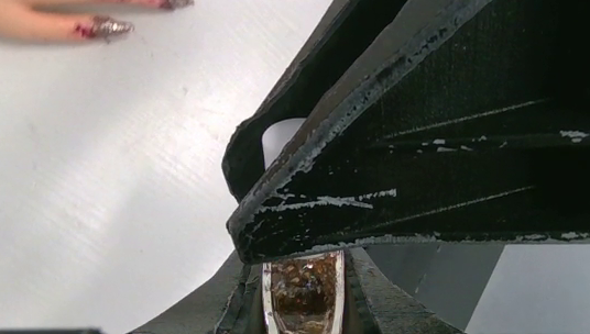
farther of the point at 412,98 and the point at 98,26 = point at 98,26
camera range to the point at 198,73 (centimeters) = 36.1
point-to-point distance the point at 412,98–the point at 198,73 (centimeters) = 29.5
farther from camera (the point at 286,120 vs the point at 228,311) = point at 286,120
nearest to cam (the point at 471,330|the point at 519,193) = point at 519,193
